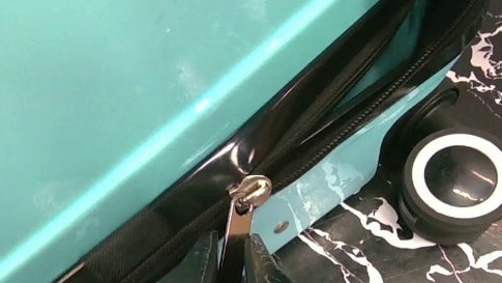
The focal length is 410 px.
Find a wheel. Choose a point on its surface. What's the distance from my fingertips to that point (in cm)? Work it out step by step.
Where the fingertips would meet: pixel (230, 243), depth ≈ 14.9 cm
Wheel: pixel (460, 176), depth ≈ 20.6 cm
Forward = object depth - fingertip depth = 20.6 - 14.9 = 5.7 cm
Right of the fingertips ≈ 11.7 cm
Down from the fingertips ≈ -2.7 cm
Total distance = √(forward² + right² + down²) = √(5.7² + 11.7² + (-2.7)²) = 13.3 cm
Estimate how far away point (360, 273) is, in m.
0.24
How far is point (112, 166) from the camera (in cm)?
13.4
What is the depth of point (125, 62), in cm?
11.4
